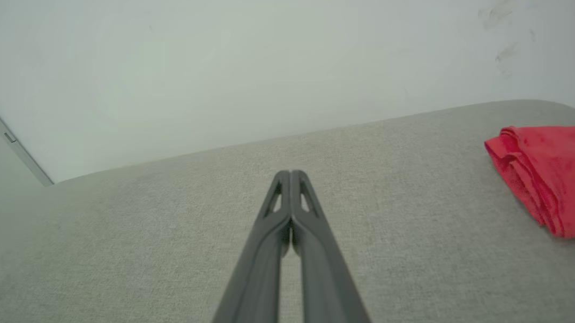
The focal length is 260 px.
Report the depth difference of the point at (484,68) with respect to the point at (528,136). Use a full sentence.
Compared with the point at (528,136), the point at (484,68) is farther from the lens by 31.7 centimeters.
Tell me the distance from the viewpoint to the garment @ (568,171). Use a full sentence.
The estimated depth of the garment @ (568,171) from the camera is 19.9 centimeters.
which one closer to camera, the point at (403,175) or the point at (274,4)? Use a full sentence.
Between the point at (403,175) and the point at (274,4), the lens is nearest to the point at (403,175).
how far away is the point at (13,78) from the camera in this shot
Use a full sentence.
Seen from the camera, the point at (13,78) lies at a depth of 72.6 centimeters.
From the camera, how far is the point at (26,293)? Use a full sentence.
From where the picture was taken, the point at (26,293) is about 28.1 centimeters away.
